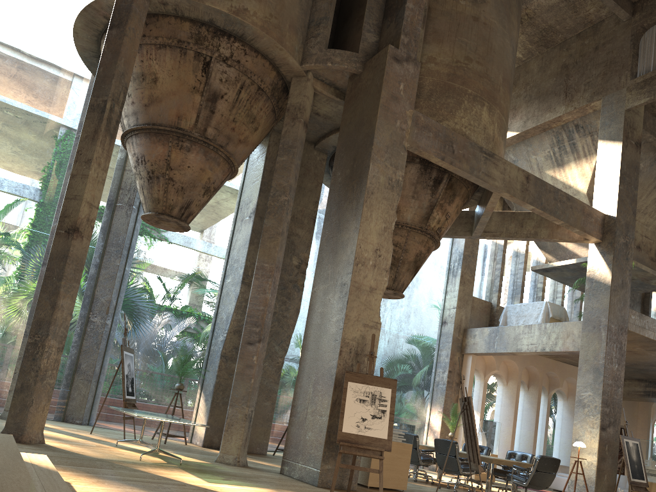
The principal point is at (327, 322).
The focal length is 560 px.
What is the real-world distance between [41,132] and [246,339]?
139 ft

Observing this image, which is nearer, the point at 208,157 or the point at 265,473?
the point at 265,473

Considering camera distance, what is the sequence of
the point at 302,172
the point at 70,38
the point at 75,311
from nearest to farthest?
the point at 302,172 → the point at 70,38 → the point at 75,311

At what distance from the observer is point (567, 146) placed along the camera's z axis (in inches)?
583

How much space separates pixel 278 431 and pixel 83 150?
120 ft

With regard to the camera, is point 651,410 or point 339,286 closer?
point 339,286

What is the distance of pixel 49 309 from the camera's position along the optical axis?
7075 mm

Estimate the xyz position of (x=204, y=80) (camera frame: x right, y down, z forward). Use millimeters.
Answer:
(-1907, -3719, 8661)

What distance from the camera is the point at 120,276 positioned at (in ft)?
37.9

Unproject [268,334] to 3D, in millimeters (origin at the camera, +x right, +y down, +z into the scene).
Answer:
(-938, 187, 8815)

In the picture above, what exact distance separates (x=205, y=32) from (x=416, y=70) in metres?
3.24

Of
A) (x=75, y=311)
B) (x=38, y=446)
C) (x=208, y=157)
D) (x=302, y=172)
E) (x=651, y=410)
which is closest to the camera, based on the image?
(x=38, y=446)

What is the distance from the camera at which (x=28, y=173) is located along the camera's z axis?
45.5 meters

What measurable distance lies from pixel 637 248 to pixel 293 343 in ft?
115

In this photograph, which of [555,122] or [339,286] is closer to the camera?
[339,286]

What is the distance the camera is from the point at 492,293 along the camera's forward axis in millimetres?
16854

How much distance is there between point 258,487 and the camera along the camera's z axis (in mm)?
6403

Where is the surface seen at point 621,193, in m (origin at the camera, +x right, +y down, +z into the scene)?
(6.49, -2.83, 12.43)

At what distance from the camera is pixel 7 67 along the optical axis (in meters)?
41.2

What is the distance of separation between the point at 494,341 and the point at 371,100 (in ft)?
27.6

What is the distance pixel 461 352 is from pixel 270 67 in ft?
31.5

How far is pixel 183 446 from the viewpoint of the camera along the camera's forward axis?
397 inches

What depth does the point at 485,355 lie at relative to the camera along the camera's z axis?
15.4m
